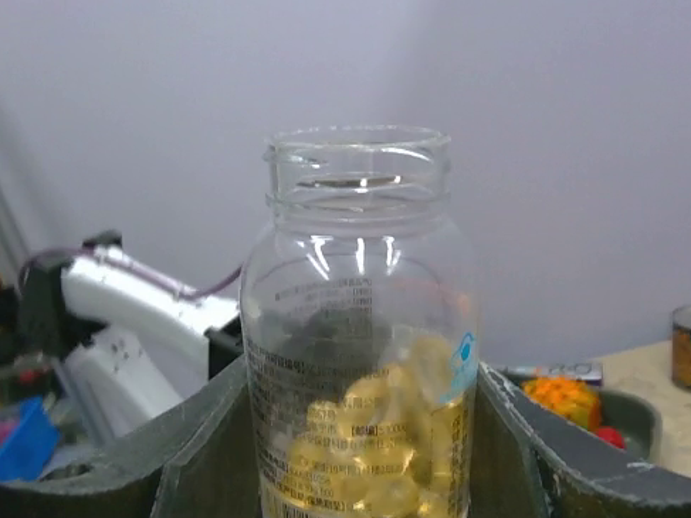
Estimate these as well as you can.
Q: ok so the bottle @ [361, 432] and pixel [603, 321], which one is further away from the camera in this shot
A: pixel [603, 321]
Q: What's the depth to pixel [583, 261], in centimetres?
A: 88.0
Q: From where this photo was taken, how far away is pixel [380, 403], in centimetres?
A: 10.2
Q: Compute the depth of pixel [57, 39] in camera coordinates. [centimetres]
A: 72.5
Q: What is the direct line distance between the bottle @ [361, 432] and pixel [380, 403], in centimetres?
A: 0.7
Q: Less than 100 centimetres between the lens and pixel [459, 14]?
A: yes
